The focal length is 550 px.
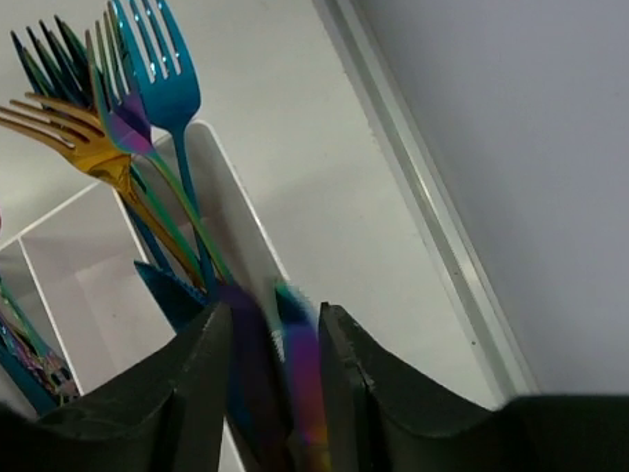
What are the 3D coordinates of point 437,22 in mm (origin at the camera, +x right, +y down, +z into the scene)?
(80, -139, 361)

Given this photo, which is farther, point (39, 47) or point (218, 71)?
point (218, 71)

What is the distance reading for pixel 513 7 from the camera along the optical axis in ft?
0.978

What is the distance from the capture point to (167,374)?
0.090m

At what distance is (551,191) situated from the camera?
1.057 ft

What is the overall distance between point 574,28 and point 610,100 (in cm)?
3.8

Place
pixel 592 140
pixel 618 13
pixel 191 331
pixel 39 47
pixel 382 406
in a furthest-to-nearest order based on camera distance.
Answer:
pixel 592 140, pixel 618 13, pixel 39 47, pixel 191 331, pixel 382 406

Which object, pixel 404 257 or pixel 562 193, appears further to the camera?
pixel 404 257

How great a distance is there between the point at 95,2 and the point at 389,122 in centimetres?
22.6

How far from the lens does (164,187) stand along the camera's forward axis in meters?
0.236

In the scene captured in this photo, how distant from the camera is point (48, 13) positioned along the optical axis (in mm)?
364

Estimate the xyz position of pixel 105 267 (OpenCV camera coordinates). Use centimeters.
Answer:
(-12.8, 1.9, 32.3)

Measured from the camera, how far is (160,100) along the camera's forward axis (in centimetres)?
20.6

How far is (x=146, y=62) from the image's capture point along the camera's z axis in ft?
0.652

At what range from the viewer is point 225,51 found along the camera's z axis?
0.377 metres

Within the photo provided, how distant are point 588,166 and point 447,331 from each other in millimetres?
129

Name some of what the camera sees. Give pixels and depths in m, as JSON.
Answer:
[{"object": "white caddy", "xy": [76, 233], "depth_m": 0.261}]

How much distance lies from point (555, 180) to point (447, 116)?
0.326 ft
